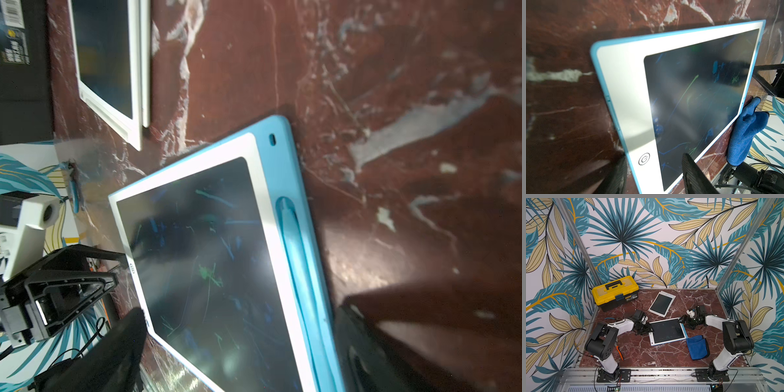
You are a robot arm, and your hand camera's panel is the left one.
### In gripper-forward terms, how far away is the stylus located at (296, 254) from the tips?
Roughly 1.5 cm.

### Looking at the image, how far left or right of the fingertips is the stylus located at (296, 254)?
Close to 2.6 cm to the right.

